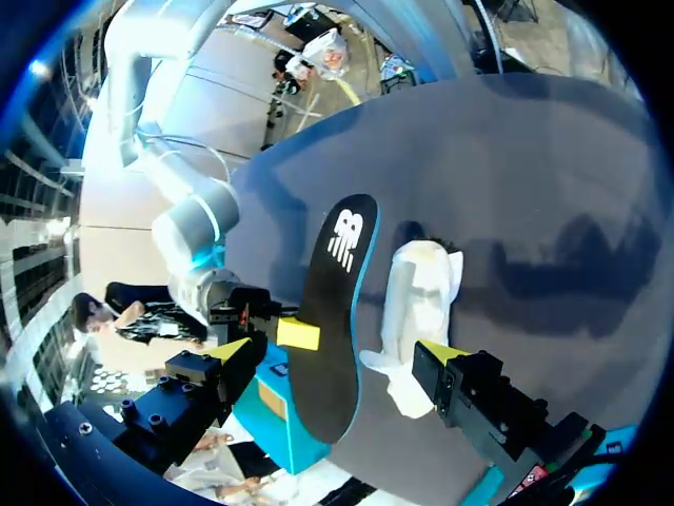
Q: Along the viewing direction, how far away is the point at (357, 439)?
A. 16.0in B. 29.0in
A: A
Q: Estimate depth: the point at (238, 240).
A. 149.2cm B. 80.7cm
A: B
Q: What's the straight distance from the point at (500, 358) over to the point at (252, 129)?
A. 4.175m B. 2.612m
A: B
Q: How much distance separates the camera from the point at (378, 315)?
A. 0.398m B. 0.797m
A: A
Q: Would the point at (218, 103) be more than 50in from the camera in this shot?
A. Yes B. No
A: A
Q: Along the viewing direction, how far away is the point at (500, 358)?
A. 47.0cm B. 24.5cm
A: B
